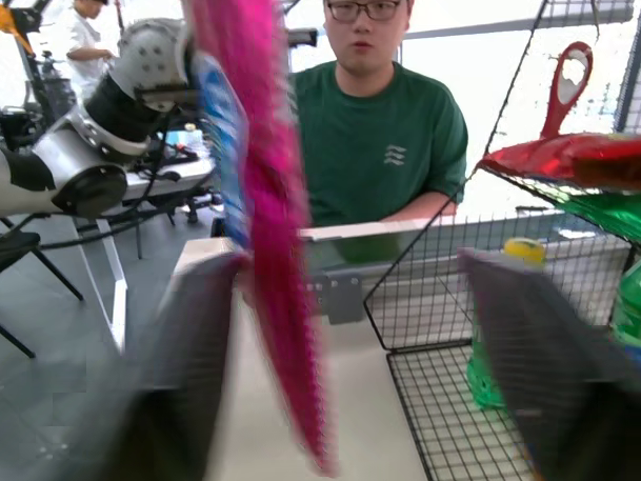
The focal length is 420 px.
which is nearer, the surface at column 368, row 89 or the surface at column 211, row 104 The surface at column 211, row 104.
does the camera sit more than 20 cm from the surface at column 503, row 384 No.
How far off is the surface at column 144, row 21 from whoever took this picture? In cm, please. 32 cm.
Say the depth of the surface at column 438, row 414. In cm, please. 37 cm.
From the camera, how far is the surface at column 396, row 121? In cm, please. 90 cm.
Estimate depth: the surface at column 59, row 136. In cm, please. 36 cm.
